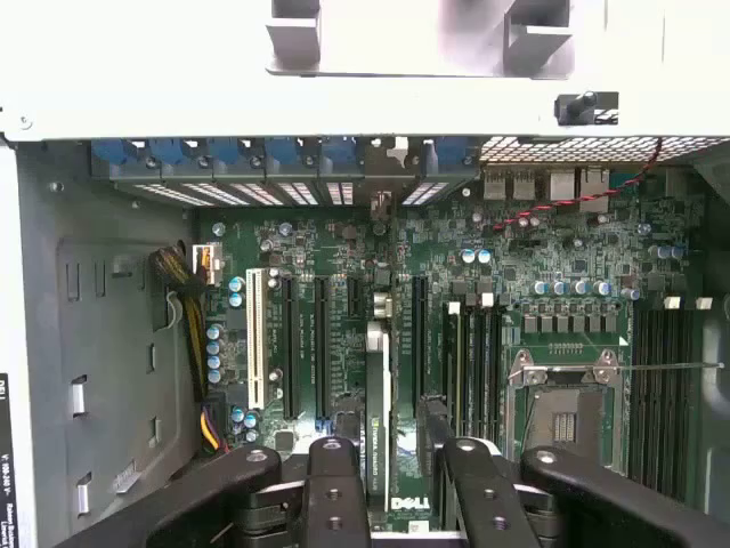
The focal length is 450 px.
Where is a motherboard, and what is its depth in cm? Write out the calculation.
Location: (500, 316)
Opposite edges: (209, 384), (647, 325)
Apparent size = √((647 - 209)² + (384 - 325)²) = 442 px
True size ≈ 27.7 cm
Depth = focal length · true size / apparent size = 450 · 27.7 / 442 = 28.2 cm
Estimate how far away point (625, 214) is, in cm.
28.1
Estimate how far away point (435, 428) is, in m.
0.124
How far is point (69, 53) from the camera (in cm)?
28.5
